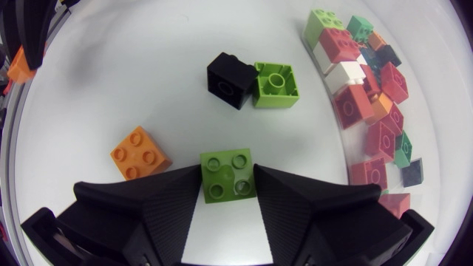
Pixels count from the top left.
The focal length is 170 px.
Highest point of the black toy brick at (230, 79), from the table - 3 centimetres
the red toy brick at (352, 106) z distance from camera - 11 centimetres
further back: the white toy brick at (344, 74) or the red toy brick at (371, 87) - the white toy brick
